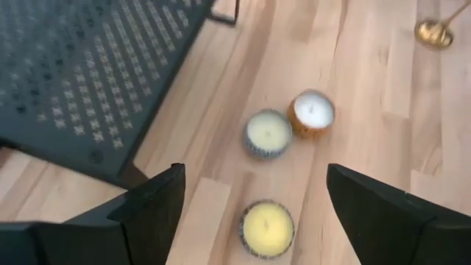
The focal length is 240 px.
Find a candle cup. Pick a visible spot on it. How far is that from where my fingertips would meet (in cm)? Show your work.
Where the fingertips would meet: pixel (259, 176), depth ≈ 11.0 cm
Candle cup: pixel (311, 110), depth ≈ 32.1 cm
Forward = object depth − fingertip depth = 32.1 − 11.0 = 21.1 cm
Right of the fingertips ≈ 9.0 cm
Down from the fingertips ≈ -5.2 cm
Distance = √(forward² + right² + down²) = √(21.1² + 9.0² + (-5.2)²) = 23.5 cm
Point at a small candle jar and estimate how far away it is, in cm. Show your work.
Pixel: (267, 224)
Edges: (241, 218), (292, 240)
Apparent span = √((292 − 241)² + (240 − 218)²) = 56 px
Physical span ≈ 6.0 cm
Depth = focal length × physical span ÷ apparent span = 240 × 6.0 ÷ 56 = 25.7 cm
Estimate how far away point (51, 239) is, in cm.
3.8
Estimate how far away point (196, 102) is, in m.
0.35
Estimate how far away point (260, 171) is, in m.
0.32
